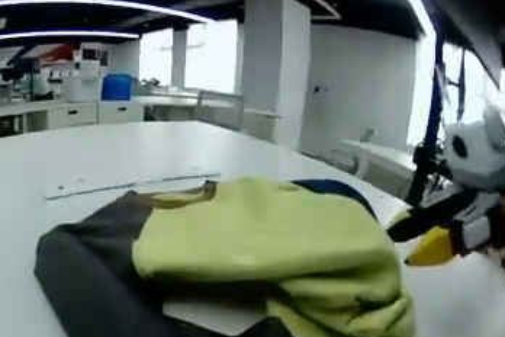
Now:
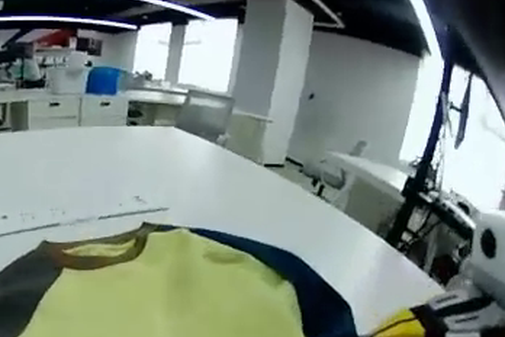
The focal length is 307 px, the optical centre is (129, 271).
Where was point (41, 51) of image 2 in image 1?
[47, 66]
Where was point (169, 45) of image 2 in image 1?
[172, 51]
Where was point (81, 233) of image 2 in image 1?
[155, 188]
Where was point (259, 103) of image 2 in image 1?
[266, 100]
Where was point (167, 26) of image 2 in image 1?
[169, 33]
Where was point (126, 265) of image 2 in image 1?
[204, 203]
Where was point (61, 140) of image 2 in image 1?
[100, 133]
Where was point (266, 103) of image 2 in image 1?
[273, 100]
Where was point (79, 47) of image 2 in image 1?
[86, 58]
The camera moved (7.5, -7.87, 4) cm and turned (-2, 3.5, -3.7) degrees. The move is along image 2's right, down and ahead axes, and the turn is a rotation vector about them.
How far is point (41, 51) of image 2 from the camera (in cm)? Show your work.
Same point in image 1: (47, 66)
Lens distortion: too large to triangulate
Depth ≈ 477.2 cm
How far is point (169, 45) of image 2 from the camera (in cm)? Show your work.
Same point in image 1: (172, 51)
Lens distortion: too large to triangulate
Depth ≈ 558.3 cm
